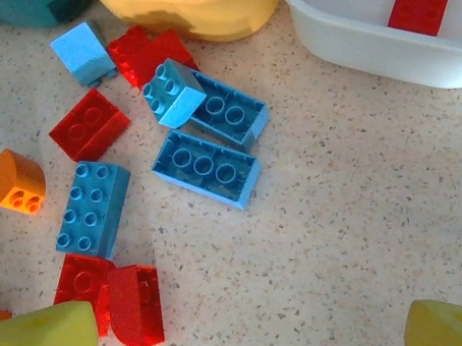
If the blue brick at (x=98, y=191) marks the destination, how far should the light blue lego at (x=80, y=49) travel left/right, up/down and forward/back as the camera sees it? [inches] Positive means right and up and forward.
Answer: 0.9, -4.1, -1.2
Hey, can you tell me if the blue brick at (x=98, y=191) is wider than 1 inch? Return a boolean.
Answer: True
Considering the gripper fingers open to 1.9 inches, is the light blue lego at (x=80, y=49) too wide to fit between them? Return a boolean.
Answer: False
